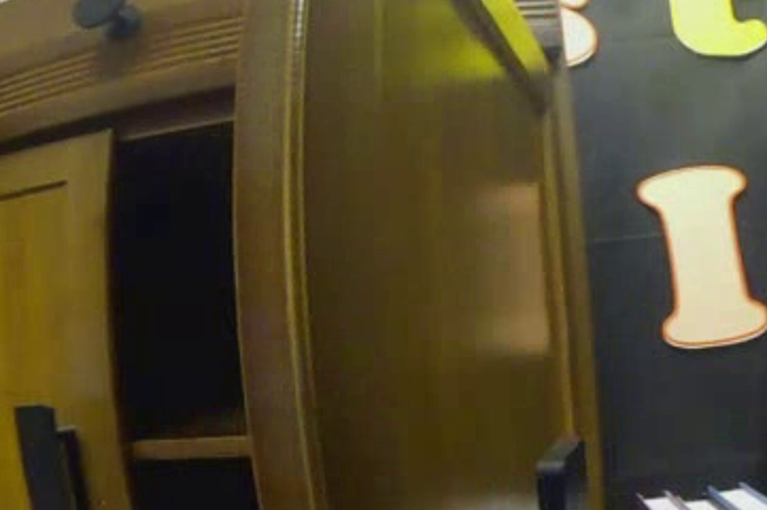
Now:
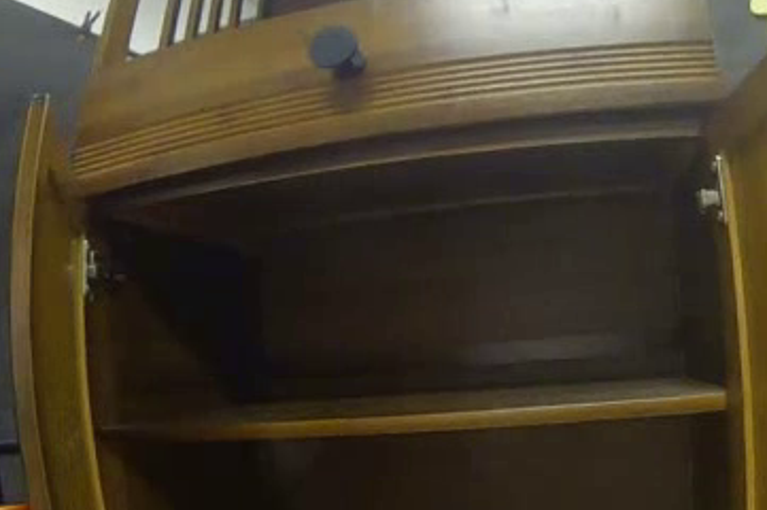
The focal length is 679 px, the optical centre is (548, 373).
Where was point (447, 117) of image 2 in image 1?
[217, 79]
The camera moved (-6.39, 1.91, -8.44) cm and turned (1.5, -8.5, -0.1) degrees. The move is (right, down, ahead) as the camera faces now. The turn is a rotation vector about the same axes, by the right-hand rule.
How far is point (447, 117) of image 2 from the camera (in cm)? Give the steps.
Same point in image 1: (217, 79)
Lens distortion: too large to triangulate
Depth by eye ≈ 41.3 cm
